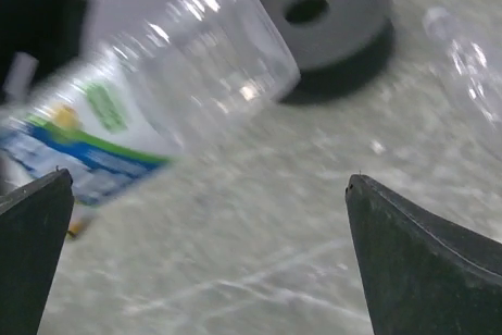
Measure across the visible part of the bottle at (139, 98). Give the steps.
Real size ≈ 6.4 cm
Edge pixels: (104, 43), (178, 157)
Apparent size = √((178 - 104)² + (157 - 43)²) = 136 px
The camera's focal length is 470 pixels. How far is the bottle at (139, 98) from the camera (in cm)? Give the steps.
Depth = focal length · real size / apparent size = 470 · 6.4 / 136 = 22.1 cm
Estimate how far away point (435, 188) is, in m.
0.454
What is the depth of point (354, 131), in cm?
52.3
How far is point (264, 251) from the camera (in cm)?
47.3
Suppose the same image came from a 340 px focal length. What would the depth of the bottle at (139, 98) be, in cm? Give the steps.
Depth = focal length · real size / apparent size = 340 · 6.4 / 136 = 16.0 cm
